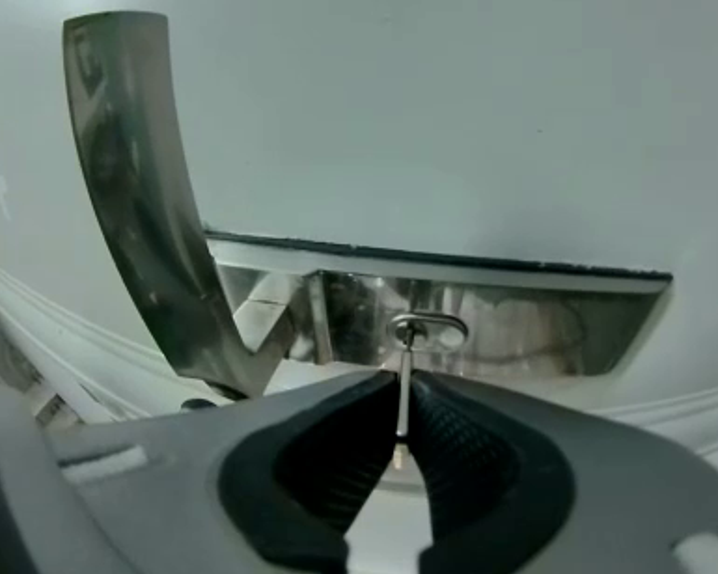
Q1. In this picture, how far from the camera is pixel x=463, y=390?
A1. 9.0 cm.

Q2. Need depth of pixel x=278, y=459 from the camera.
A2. 6.3 cm.

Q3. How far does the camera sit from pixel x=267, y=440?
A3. 6.8 cm.

